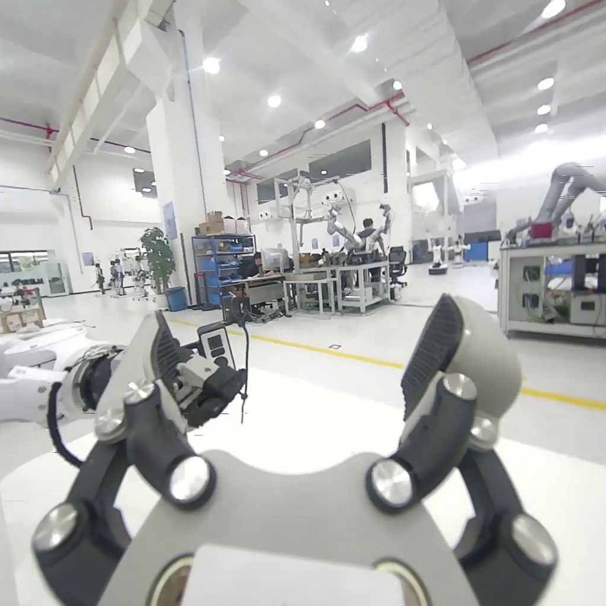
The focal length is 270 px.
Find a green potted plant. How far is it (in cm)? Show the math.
Pixel: (155, 245)
Opposite edges: (151, 227), (167, 287)
Span in pixels = √((167 − 151)² + (287 − 227)²) = 62 px
Actual span ≈ 135.0 cm
Depth = focal length × actual span ÷ span in pixels = 270 × 135.0 ÷ 62 = 587.9 cm
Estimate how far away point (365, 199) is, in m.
7.06
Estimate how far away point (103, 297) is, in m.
6.57
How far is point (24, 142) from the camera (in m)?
6.37
